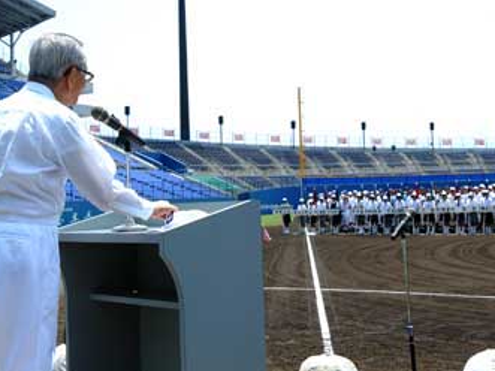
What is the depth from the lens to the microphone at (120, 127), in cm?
347.7
